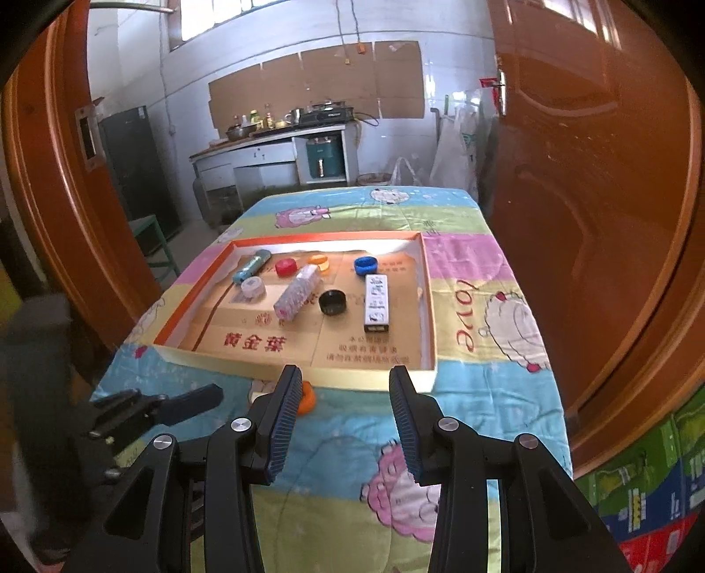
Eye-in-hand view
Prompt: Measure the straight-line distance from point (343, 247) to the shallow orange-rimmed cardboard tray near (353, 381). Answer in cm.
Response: approximately 23 cm

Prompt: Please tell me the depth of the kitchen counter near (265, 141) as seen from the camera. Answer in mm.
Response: approximately 1514 mm

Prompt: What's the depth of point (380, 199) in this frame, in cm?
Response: approximately 56 cm

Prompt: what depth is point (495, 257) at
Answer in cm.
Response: approximately 36 cm

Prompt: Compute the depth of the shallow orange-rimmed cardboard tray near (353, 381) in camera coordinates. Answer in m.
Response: approximately 0.22 m

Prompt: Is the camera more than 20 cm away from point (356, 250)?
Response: yes

